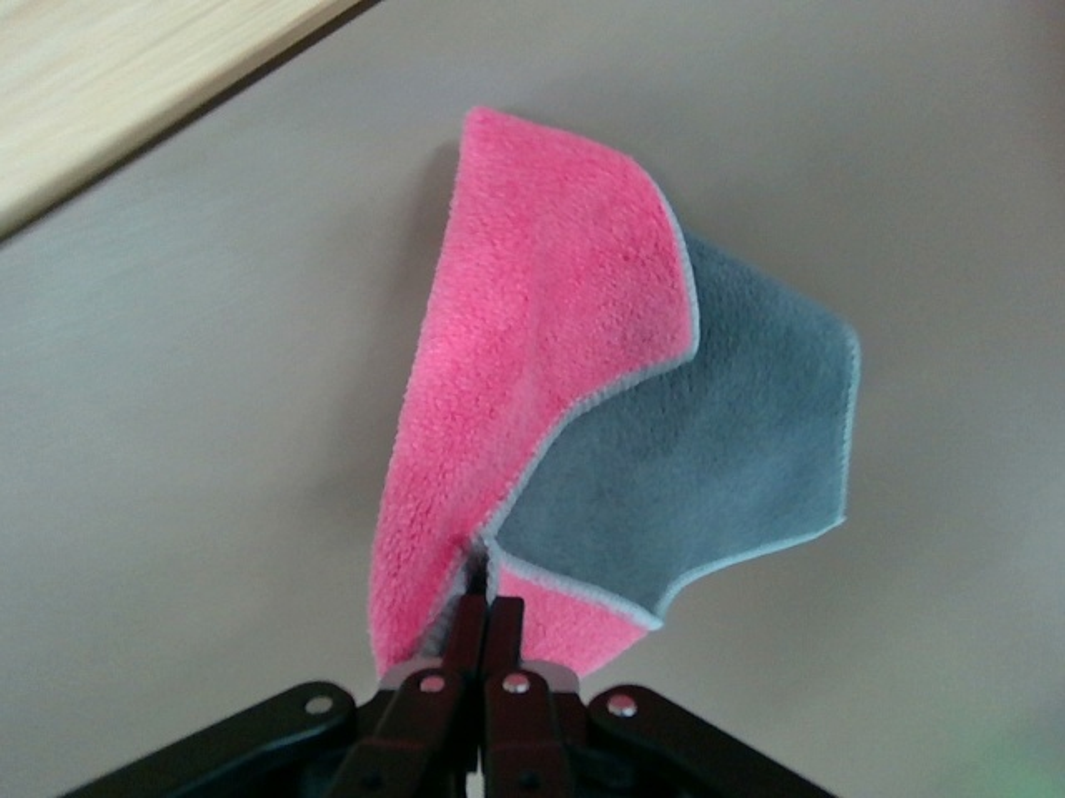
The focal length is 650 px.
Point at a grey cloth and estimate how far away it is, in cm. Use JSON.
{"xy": [704, 469], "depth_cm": 24.3}
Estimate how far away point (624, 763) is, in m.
0.103
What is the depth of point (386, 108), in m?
0.203
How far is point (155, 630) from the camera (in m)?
0.236
